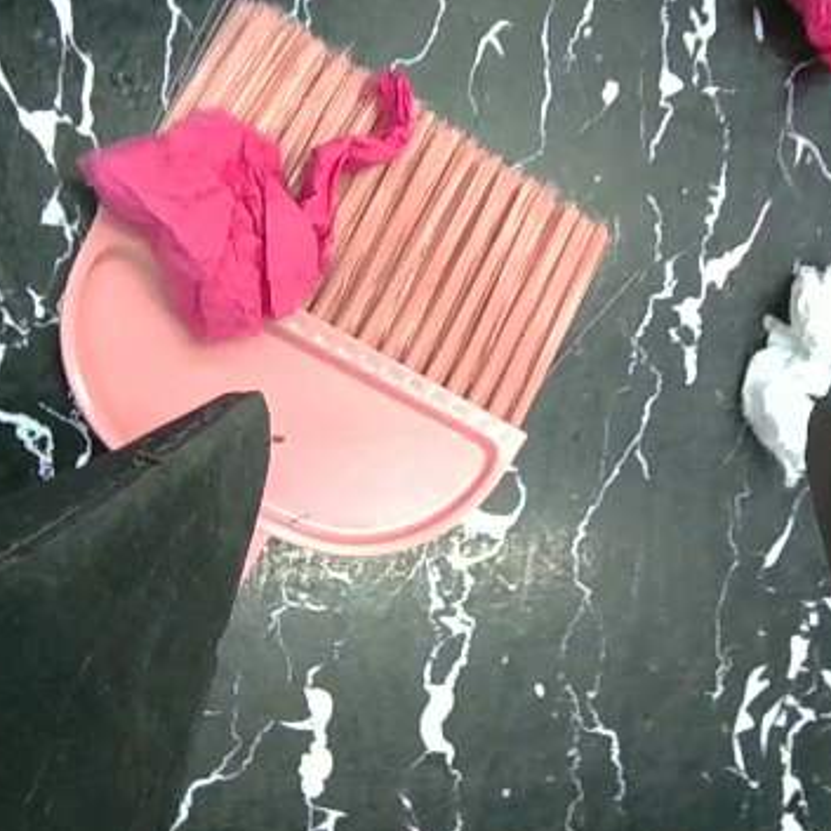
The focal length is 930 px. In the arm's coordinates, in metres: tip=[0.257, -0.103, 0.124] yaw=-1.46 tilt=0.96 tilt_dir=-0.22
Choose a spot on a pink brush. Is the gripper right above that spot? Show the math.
Pink brush: at (436, 290)
Going straight down, the gripper lands at: (381, 382)
Error right in the picture ≈ 0.016 m
Error up in the picture ≈ 0.024 m
Picture right, in the arm's axes = (cos(yaw), sin(yaw)) = (cos(-1.46), sin(-1.46)) = (0.111, -0.994)
Picture up, in the arm's axes = (-sin(yaw), cos(yaw)) = (0.994, 0.111)
Move = error right × picture right + error up × picture up = 0.016 × (0.111, -0.994) + 0.024 × (0.994, 0.111) = (0.026, -0.013) m
Goal = tip + move = (0.257, -0.103) + (0.026, -0.013) = (0.283, -0.116) m
Distance to move = √(0.026² + (-0.013)²) = 0.029 m
Lined up (within 0.02 m)? 0.029 ≥ 0.02, so no
